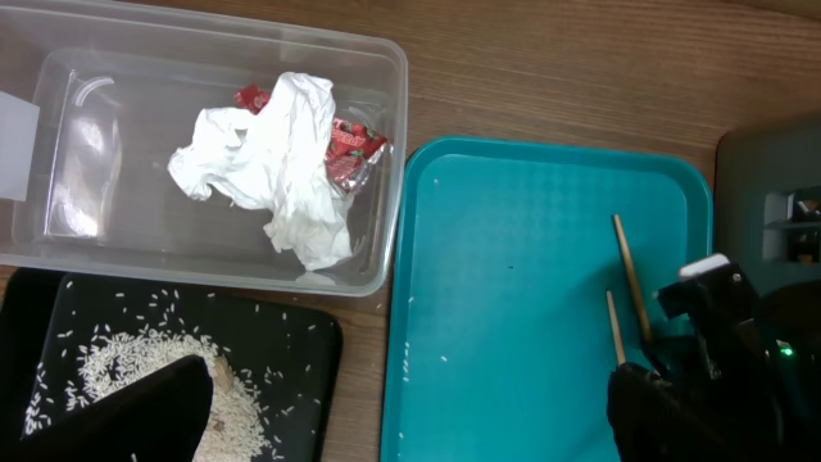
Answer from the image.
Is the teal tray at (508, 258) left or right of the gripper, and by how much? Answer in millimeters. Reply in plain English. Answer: 93 mm right or so.
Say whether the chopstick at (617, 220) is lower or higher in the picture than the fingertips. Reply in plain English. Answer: The chopstick at (617, 220) is higher in the picture.
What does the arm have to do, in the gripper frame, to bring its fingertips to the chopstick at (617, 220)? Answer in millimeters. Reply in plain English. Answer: Move the gripper 202 mm right, 96 mm down and 301 mm forward.
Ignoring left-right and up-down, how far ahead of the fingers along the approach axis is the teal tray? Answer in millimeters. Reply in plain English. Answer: Roughly 276 mm ahead of the tips.
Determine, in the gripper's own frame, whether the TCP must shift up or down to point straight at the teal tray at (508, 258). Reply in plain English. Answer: The gripper should go down.
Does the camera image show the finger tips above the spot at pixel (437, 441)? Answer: Yes.
